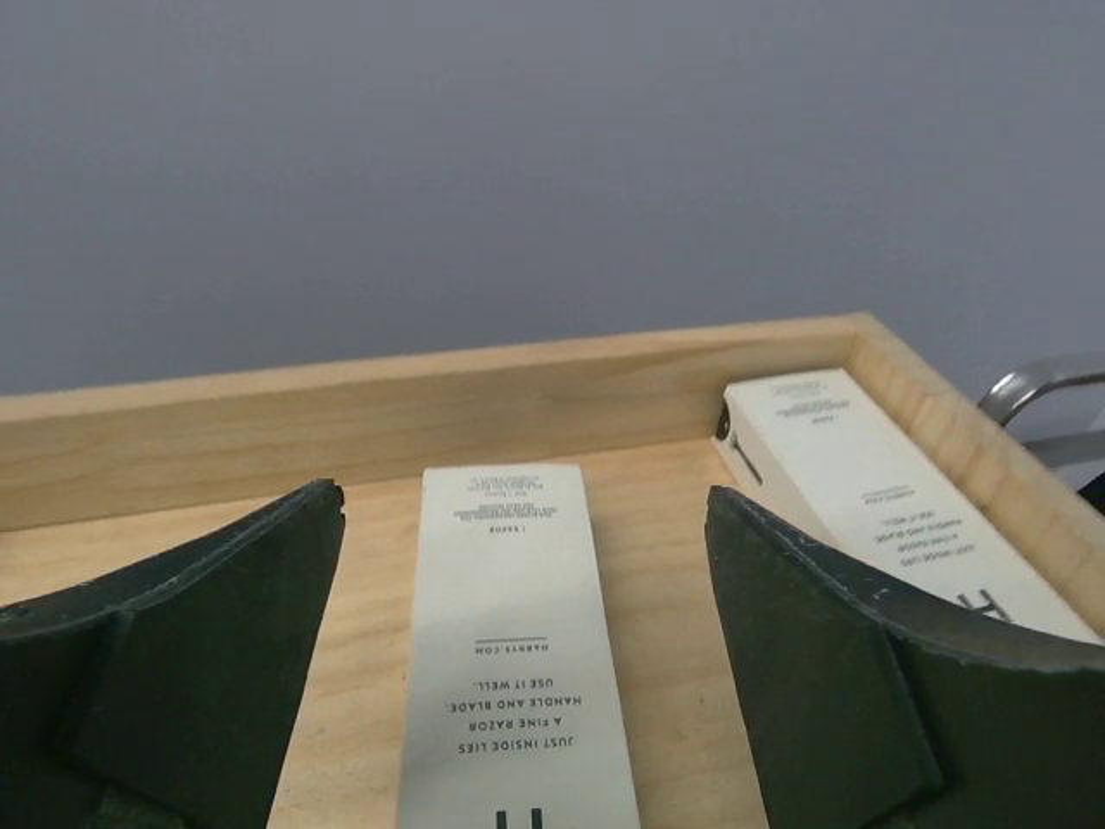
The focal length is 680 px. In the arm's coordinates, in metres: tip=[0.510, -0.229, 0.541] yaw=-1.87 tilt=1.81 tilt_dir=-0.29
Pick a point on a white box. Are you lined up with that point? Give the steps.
White box: at (501, 691)
Spot straight below the gripper: (516, 653)
Gap right in the picture ≈ -0.003 m
Gap up in the picture ≈ -0.010 m
Picture right, in the arm's axes = (cos(yaw), sin(yaw)) = (cos(-1.87), sin(-1.87)) = (-0.295, -0.956)
Picture up, in the arm's axes = (-sin(yaw), cos(yaw)) = (0.956, -0.295)
Move = gap right · picture right + gap up · picture up = -0.003 · (-0.295, -0.956) + (-0.010) · (0.956, -0.295) = (-0.009, 0.006) m
Target = tip + move = (0.510, -0.229) + (-0.009, 0.006) = (0.501, -0.223) m
Distance to move = √((-0.009)² + 0.006²) = 0.011 m
Lined up (within 0.02 m)? 0.011 < 0.02, so yes
